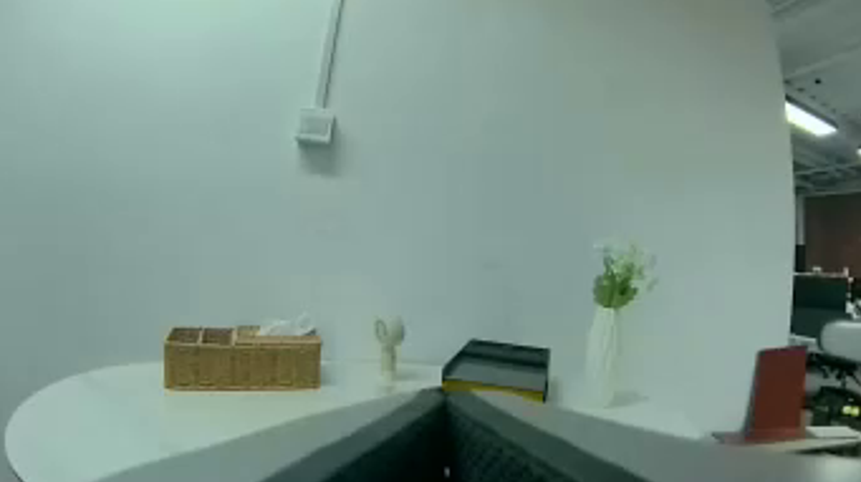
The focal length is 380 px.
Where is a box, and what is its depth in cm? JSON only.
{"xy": [496, 364], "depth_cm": 81.3}
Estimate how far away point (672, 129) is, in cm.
123.5
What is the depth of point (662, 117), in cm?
123.1
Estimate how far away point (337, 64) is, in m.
1.015
